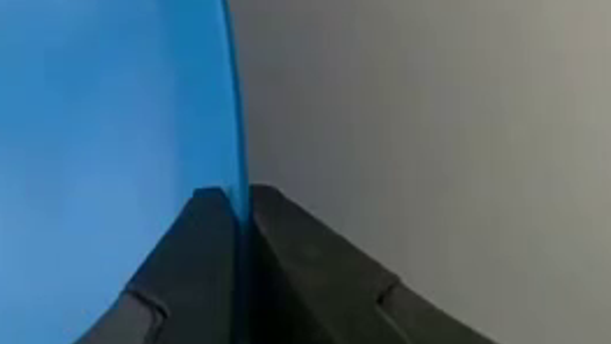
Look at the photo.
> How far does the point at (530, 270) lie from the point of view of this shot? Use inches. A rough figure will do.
6
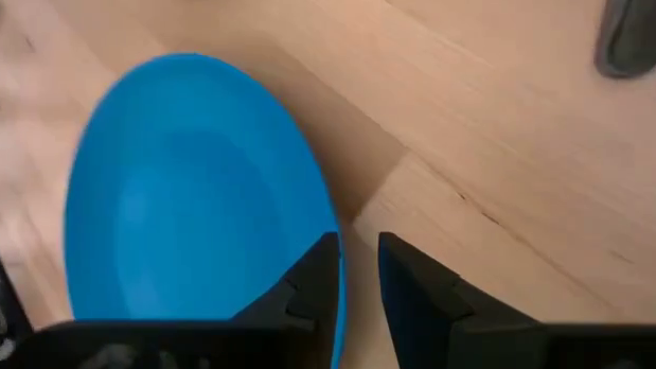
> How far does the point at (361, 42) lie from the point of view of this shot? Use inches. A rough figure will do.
6
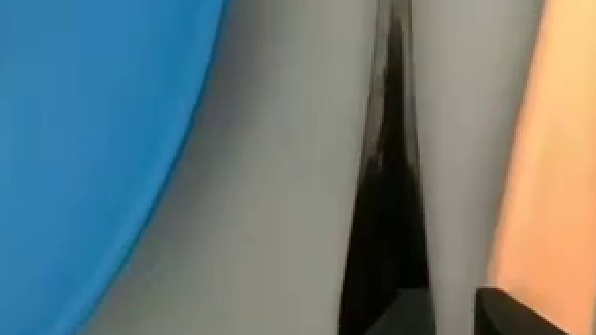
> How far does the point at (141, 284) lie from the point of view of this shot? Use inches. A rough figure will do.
5
